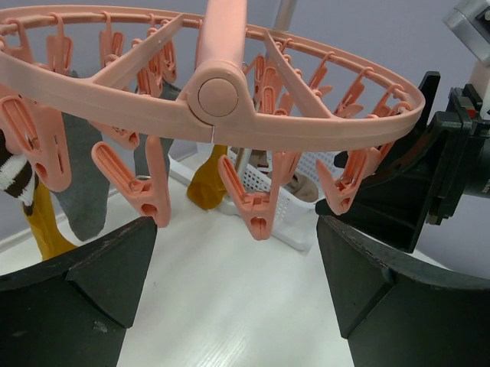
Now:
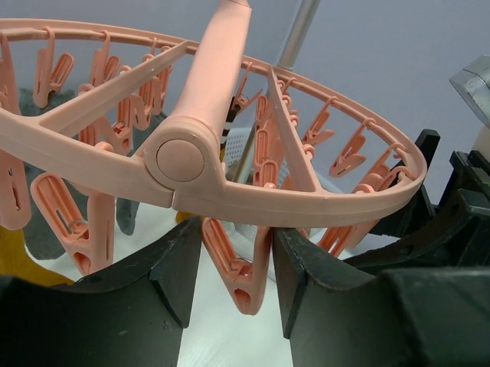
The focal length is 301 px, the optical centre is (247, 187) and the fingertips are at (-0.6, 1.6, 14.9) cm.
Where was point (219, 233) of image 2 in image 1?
[232, 174]
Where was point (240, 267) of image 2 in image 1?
[252, 199]
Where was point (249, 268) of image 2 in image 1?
[260, 199]
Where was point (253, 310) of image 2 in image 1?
[267, 233]
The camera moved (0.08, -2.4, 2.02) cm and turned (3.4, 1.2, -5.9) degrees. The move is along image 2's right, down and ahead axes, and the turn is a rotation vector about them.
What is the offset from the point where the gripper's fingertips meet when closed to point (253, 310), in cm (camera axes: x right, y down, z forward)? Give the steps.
Same point in image 1: (267, 233)
Lens distortion: small
Corrected for the turn = (267, 233) rotated by (-3.4, -1.2, 5.9) degrees = (255, 253)
Shift in y = 253 − 310 = -57 px
Pixels from centre = 253 − 187 = 66 px
Depth = (focal length × move down − pixels from centre × move ahead) / shift = (301 × (-2.4) − 66 × 2.02) / (-57) = (-722.4 − 133.32) / (-57) = -855.72 / (-57) = 15.0 cm
Right of the camera = (x − centre x) × depth / focal length = (253 − 247) × 15.0 / 301 = 0.3 cm
Down from the camera = (y − centre y) × depth / focal length = (310 − 187) × 15.0 / 301 = 6.1 cm
From the fingertips = (right, down, depth) − fingertips = (0.3, 6.1, 15.0) − (-0.6, 1.6, 14.9) = (0.9, 4.5, 0.1) cm
Between the fingers? no
